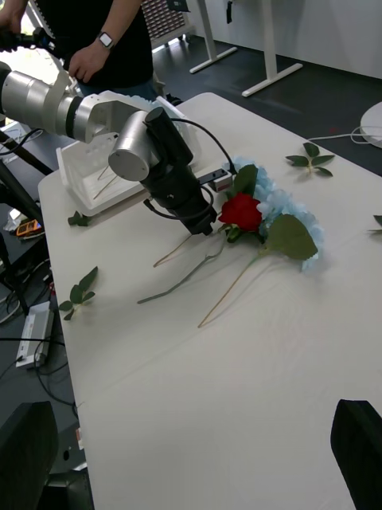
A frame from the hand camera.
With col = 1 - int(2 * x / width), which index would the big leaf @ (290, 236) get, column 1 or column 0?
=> Column 0
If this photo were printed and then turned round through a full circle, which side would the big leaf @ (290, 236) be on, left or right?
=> Right
